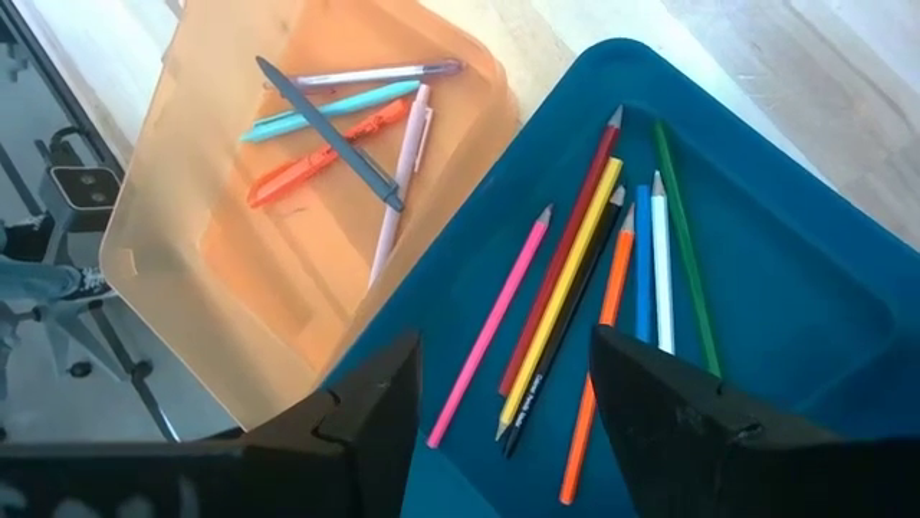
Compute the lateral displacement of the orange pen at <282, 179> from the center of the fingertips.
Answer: About 0.13 meters to the left, I think.
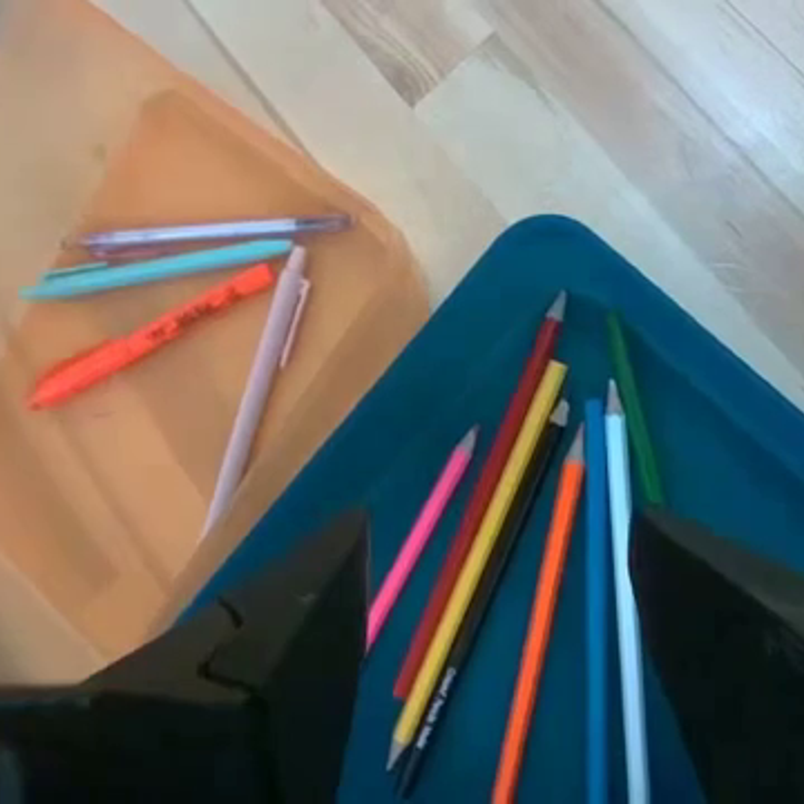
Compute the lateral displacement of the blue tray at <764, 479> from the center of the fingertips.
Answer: About 0.11 meters to the right, I think.
